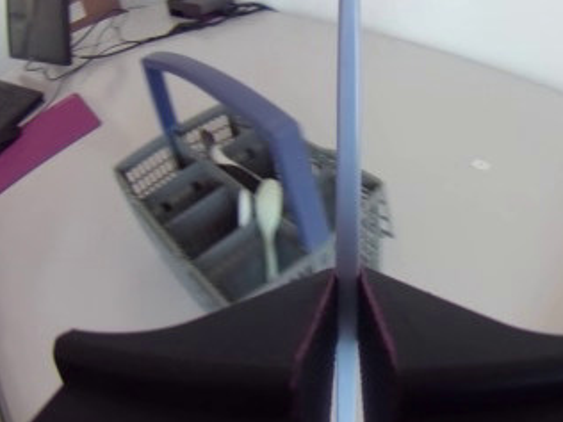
Query: Looking at this photo, what's the depth of the surface at [50, 123]? I need it in centimetres.
Result: 76.9 cm
Query: Looking at this photo, what's the depth of the surface at [195, 173]? I need it in centimetres.
Result: 36.7 cm
Query: Looking at this photo, what's the depth of the surface at [503, 97]? I need it in centimetres.
Result: 55.1 cm
